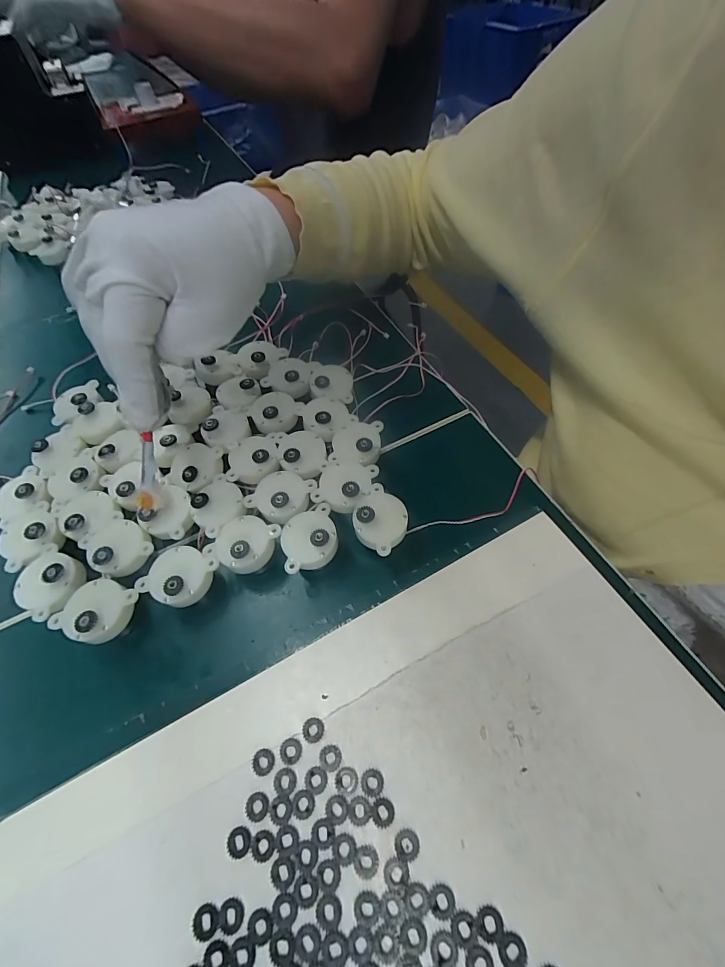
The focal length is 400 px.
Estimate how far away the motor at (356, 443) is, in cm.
27.4
